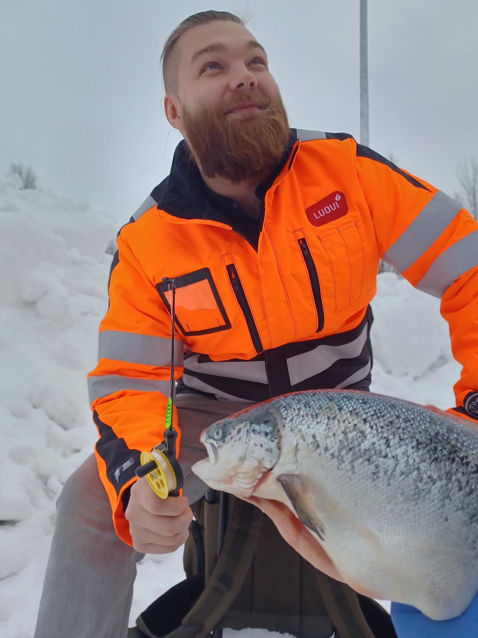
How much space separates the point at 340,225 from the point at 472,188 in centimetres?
963

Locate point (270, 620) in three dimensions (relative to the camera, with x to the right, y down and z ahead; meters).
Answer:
(0.11, 1.04, 1.60)

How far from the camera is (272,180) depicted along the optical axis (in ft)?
5.31

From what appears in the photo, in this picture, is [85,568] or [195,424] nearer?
[85,568]

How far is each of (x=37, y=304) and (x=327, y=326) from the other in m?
2.90

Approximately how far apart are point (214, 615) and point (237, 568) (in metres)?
0.15

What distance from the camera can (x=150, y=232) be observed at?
1.62 metres

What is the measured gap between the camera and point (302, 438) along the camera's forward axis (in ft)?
3.10

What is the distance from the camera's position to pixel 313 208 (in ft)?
5.17

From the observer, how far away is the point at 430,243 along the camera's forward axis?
1541mm

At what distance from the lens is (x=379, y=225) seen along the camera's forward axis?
1596 millimetres

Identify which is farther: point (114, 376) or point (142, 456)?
point (114, 376)

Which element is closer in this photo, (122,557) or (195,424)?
(122,557)

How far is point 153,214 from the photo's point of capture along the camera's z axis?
1.67 m

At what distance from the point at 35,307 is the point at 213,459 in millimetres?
3212

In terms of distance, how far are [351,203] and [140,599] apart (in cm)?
176

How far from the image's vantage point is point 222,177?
1.72 metres

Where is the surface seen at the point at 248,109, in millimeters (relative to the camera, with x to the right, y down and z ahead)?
(35, -796, 1688)

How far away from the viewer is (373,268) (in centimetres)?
164

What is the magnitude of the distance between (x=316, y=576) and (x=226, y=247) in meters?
1.11

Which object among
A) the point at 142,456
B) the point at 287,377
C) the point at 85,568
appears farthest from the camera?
the point at 287,377

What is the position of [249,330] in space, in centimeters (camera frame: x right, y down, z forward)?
(4, 4, 153)

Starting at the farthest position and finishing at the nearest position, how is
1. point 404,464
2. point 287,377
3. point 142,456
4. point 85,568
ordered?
point 287,377 → point 85,568 → point 142,456 → point 404,464
